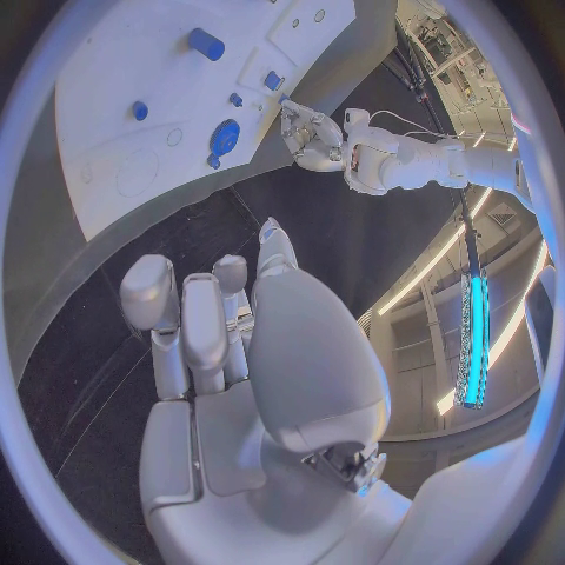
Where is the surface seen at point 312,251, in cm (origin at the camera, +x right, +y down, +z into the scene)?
(25.3, -17.8, 112.0)

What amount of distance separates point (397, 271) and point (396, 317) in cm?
175.1

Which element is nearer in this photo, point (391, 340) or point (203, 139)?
point (203, 139)

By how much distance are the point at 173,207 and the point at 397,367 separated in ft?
11.134

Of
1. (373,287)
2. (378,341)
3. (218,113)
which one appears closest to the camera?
(218,113)

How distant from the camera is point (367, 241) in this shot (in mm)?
1014

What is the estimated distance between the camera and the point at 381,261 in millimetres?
1055

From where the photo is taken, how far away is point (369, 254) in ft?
3.450

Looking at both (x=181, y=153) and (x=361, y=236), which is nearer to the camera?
(x=181, y=153)

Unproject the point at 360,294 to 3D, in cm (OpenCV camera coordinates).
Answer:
(68.7, 8.3, 120.8)

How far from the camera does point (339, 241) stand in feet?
3.463

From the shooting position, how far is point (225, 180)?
0.374 m

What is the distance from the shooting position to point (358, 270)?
1.119m

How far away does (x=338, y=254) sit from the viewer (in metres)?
1.097

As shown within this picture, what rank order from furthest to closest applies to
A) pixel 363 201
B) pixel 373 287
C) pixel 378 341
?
pixel 378 341 > pixel 373 287 > pixel 363 201

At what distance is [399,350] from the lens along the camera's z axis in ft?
7.461

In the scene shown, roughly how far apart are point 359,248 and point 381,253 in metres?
0.188

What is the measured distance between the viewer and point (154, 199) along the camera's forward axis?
20.8 cm

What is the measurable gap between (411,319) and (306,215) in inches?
104.23

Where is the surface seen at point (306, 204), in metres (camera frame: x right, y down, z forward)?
(0.191, -0.408, 0.983)

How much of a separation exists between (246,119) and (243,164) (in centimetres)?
14.2

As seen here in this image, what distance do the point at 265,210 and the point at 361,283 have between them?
0.857 metres

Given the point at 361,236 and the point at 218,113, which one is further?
the point at 361,236
